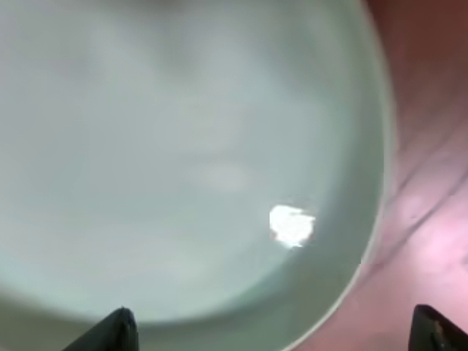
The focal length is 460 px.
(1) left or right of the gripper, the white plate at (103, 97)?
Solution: Left
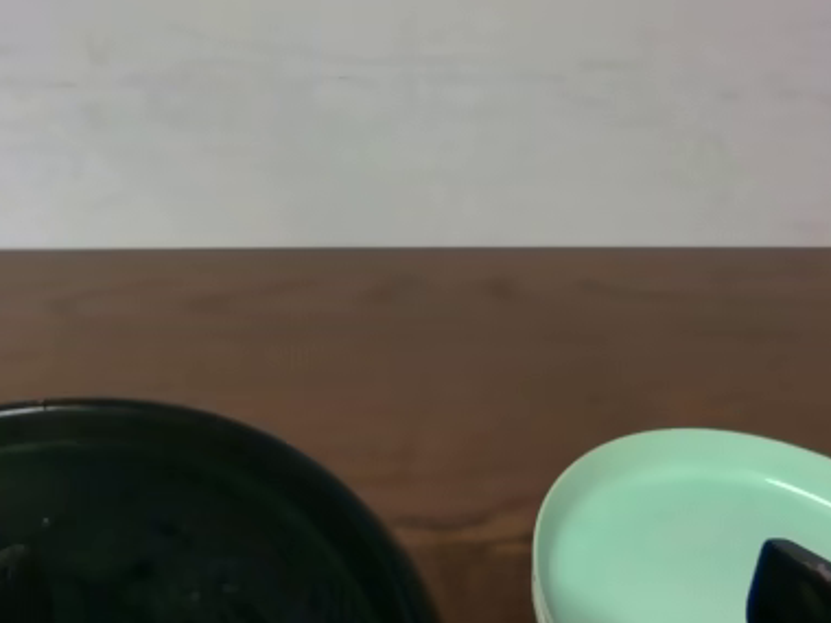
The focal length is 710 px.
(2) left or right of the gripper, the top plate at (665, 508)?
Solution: Right
